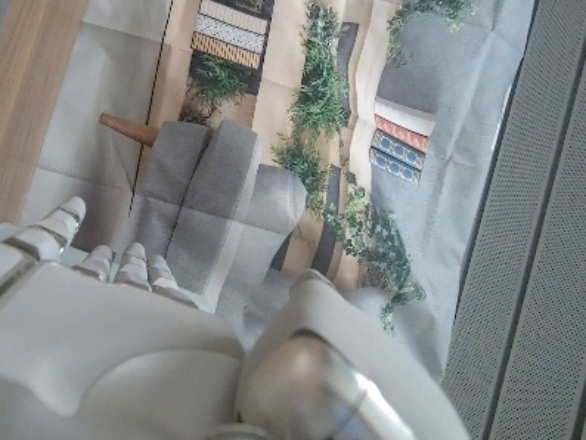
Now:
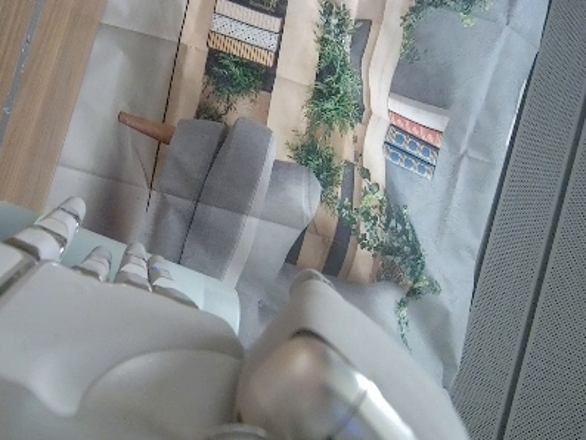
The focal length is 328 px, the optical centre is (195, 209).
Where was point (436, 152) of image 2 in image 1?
[421, 157]
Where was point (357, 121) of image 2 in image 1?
[343, 126]
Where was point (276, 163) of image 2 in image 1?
[261, 167]
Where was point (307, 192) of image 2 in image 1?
[293, 197]
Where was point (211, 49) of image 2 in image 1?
[195, 50]
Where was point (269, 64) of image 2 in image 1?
[254, 66]
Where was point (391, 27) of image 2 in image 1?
[378, 31]
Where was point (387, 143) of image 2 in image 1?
[373, 148]
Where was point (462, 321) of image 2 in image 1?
[447, 326]
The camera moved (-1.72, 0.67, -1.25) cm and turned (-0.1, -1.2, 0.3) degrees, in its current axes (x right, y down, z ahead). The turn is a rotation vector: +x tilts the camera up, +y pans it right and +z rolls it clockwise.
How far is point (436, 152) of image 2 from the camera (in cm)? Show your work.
In image 1: (421, 157)
Lens distortion: small
Corrected for the turn = (421, 157) rotated by (0.1, 1.2, -0.3) degrees = (431, 154)
Shift in x = 431 - 436 = -5 px, too small to triangulate
Estimated depth ~ 70.8 cm
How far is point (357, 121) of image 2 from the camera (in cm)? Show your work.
In image 1: (343, 126)
Lens distortion: small, but non-square pixels can throw off triangulation
Estimated depth ~ 63.7 cm
